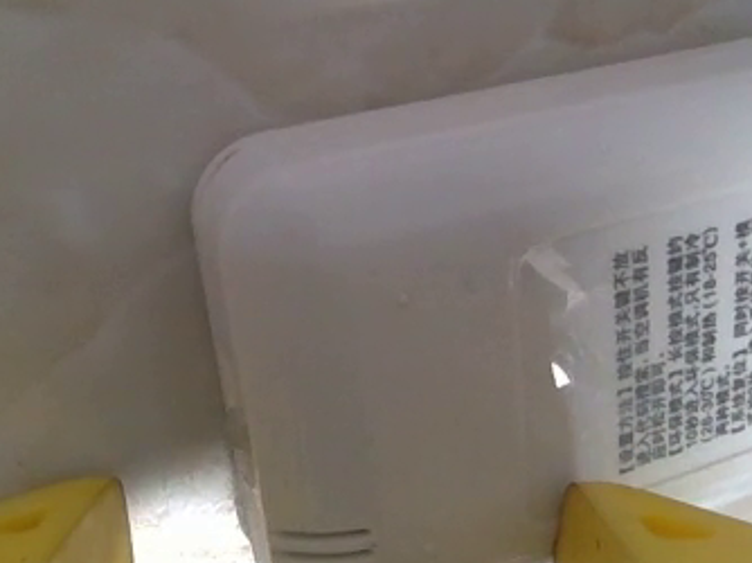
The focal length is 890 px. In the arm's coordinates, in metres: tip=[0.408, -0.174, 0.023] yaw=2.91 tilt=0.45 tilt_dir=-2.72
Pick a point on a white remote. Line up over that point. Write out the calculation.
White remote: pixel (622, 327)
Where the gripper would land: (343, 522)
Offset right in the image ≈ 0.026 m
Offset up in the image ≈ 0.021 m
Image right, in the arm's axes = (cos(yaw), sin(yaw)) = (cos(2.91), sin(2.91)) = (-0.973, 0.230)
Image up, in the arm's axes = (-sin(yaw), cos(yaw)) = (-0.230, -0.973)
Move = offset right * image right + offset up * image up = 0.026 * (-0.973, 0.230) + 0.021 * (-0.230, -0.973) = (-0.030, -0.014) m
New position = tip + move = (0.408, -0.174) + (-0.030, -0.014) = (0.378, -0.188) m
Length of the move = sqrt((-0.030)^2 + (-0.014)^2) = 0.033 m
Lined up before moving (within 0.02 m)? 0.033 >= 0.02, so no
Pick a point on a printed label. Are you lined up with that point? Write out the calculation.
Printed label: pixel (712, 338)
Where the gripper would land: (343, 522)
Offset right in the image ≈ 0.038 m
Offset up in the image ≈ 0.019 m
Image right, in the arm's axes = (cos(yaw), sin(yaw)) = (cos(2.91), sin(2.91)) = (-0.973, 0.230)
Image up, in the arm's axes = (-sin(yaw), cos(yaw)) = (-0.230, -0.973)
Move = offset right * image right + offset up * image up = 0.038 * (-0.973, 0.230) + 0.019 * (-0.230, -0.973) = (-0.041, -0.010) m
New position = tip + move = (0.408, -0.174) + (-0.041, -0.010) = (0.367, -0.184) m
Length of the move = sqrt((-0.041)^2 + (-0.010)^2) = 0.042 m
Lined up (within 0.02 m)? 0.042 >= 0.02, so no
